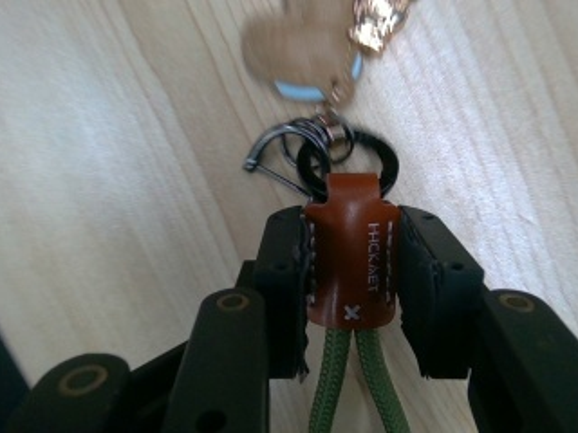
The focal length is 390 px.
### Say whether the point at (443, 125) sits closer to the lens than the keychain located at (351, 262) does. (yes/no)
no

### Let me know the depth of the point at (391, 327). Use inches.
approximately 4.8 inches

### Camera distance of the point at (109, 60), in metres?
approximately 0.123 metres

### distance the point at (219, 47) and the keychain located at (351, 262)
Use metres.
approximately 0.077 metres

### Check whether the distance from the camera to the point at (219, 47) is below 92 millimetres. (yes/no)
no

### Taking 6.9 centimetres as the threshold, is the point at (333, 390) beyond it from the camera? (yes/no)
yes

